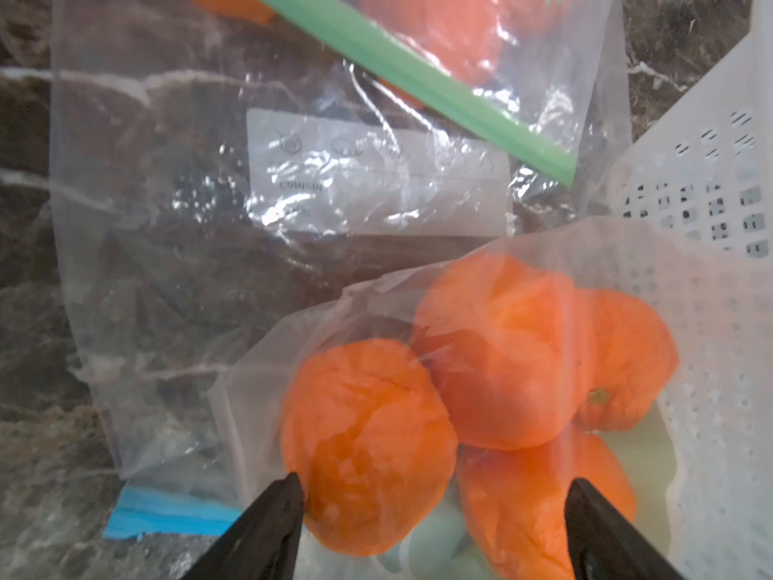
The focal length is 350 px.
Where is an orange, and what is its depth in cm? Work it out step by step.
Position in the image: (368, 437)
Opposite edges: (293, 471), (448, 419)
Span in the image = sqrt((448 - 293)**2 + (471 - 419)**2) = 163 px
Physical span ~ 5.0 cm
Depth = focal length * physical span / span in the image = 350 * 5.0 / 163 = 10.7 cm
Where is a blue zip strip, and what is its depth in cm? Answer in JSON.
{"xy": [148, 511], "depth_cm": 12.3}
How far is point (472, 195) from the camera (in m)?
0.195
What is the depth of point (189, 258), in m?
0.142
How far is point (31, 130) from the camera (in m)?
0.125
